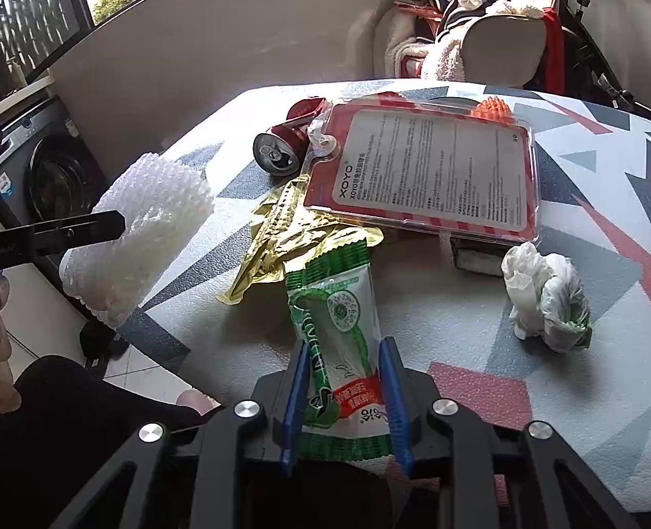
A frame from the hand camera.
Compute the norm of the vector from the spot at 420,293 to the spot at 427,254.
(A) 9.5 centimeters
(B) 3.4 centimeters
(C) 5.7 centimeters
(B)
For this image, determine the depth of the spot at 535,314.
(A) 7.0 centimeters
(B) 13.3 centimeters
(B)
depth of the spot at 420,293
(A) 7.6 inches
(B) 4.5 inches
(A)
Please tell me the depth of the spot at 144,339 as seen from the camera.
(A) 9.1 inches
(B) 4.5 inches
(A)
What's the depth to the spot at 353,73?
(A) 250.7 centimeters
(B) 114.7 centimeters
(B)
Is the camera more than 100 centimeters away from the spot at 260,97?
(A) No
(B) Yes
(A)
